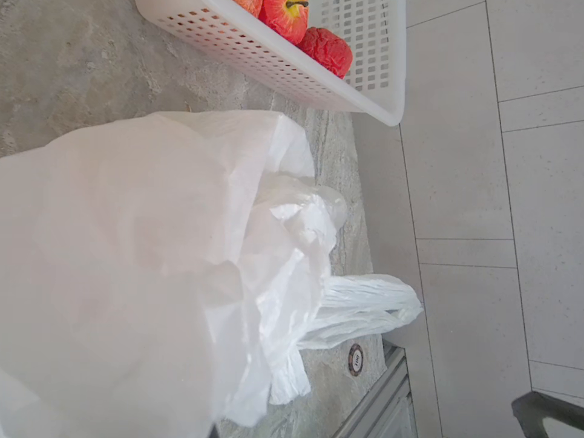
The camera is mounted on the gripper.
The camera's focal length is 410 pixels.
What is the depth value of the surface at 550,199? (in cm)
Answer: 61.2 centimeters
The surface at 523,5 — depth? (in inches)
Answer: 22.1 inches
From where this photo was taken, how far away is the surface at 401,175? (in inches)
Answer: 27.2 inches
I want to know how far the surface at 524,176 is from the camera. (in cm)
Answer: 61.7 centimeters
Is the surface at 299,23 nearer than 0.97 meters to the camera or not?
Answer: Yes
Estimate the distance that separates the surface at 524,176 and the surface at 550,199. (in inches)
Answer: 1.5 inches
